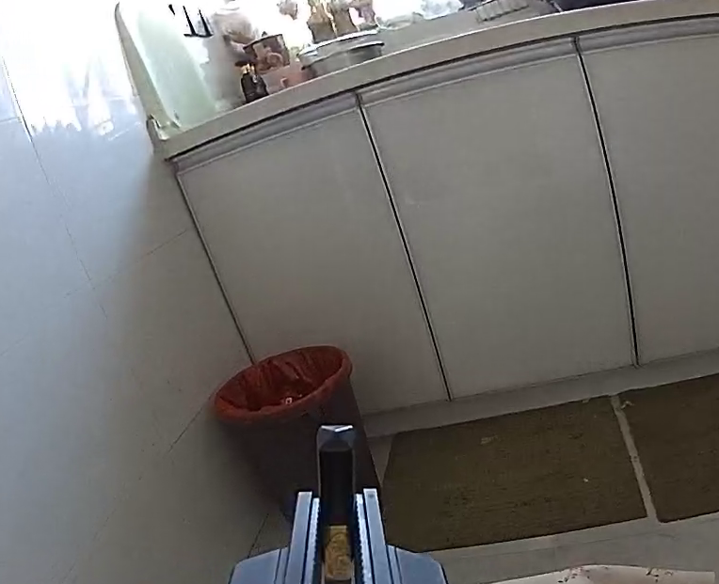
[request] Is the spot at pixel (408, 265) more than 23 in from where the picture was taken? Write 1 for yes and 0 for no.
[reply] 1
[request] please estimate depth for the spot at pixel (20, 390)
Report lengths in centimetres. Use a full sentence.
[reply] The z-distance from the camera to the spot at pixel (20, 390) is 64.7 cm.
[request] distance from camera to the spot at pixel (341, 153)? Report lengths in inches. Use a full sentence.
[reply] From where the picture was taken, the spot at pixel (341, 153) is about 41.2 in away.
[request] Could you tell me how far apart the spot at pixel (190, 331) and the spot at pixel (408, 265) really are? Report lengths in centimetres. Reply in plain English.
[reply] Straight-line distance, the spot at pixel (190, 331) to the spot at pixel (408, 265): 43.1 cm.
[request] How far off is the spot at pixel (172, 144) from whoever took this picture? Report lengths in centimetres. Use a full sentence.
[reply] The camera is separated from the spot at pixel (172, 144) by 107.9 cm.
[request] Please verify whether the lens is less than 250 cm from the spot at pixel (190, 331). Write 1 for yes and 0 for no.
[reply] 1
